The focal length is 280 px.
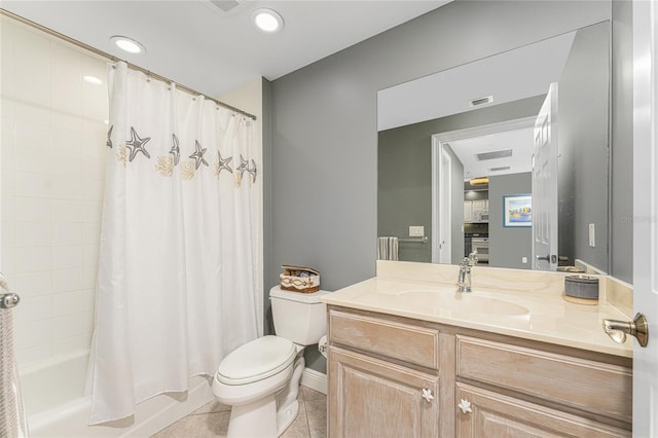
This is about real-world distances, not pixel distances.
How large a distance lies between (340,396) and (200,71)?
2.32 m

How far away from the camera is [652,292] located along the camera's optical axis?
548 millimetres

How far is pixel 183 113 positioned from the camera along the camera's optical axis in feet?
5.79

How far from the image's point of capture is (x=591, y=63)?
1.20 meters

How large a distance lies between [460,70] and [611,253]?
1.09 meters

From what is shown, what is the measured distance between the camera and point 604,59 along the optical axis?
1.17 m

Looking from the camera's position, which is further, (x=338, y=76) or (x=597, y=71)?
(x=338, y=76)

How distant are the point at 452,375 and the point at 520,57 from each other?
145 cm

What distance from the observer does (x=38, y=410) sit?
1559 millimetres

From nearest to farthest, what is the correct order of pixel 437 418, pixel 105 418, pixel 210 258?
1. pixel 437 418
2. pixel 105 418
3. pixel 210 258

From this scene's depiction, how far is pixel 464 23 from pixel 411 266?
1333mm

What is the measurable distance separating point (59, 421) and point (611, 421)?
2.13 m

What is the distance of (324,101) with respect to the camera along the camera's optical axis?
6.57 ft

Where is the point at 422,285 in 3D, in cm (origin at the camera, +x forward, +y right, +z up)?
(157, 51, -37)

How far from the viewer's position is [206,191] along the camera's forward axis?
184 cm

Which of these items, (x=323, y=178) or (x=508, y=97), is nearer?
(x=508, y=97)

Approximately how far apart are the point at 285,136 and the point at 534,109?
62.5 inches

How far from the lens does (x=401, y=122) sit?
67.8 inches

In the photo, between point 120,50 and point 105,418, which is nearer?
point 105,418

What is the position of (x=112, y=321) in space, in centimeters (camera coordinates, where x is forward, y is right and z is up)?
(140, -107, -50)

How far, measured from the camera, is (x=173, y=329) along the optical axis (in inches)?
65.2

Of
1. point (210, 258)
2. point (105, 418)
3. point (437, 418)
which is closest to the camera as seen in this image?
point (437, 418)

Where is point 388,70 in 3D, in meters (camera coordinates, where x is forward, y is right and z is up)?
(1.74, 0.36, 0.91)
